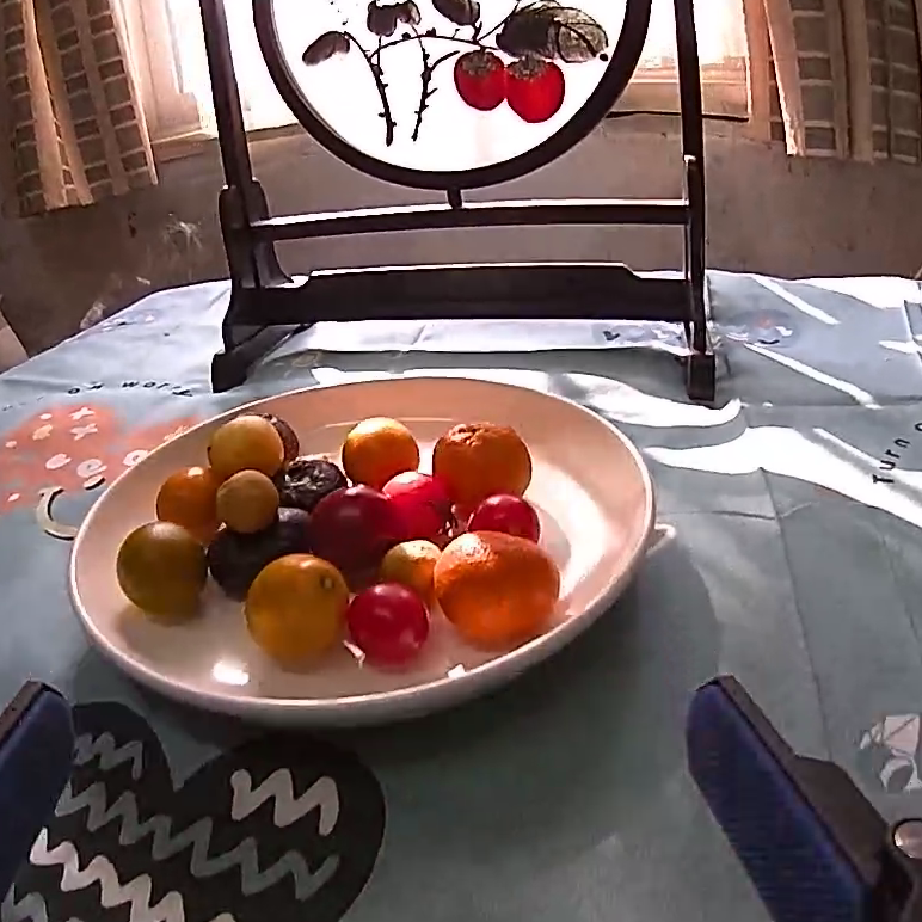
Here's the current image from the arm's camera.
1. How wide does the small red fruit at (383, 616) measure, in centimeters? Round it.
About 3cm
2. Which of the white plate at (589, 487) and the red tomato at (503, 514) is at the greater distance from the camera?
The white plate
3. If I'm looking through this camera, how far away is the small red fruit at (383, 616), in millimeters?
About 251mm
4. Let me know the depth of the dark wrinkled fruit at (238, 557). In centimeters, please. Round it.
About 30cm
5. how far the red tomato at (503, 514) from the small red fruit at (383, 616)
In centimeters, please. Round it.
About 7cm
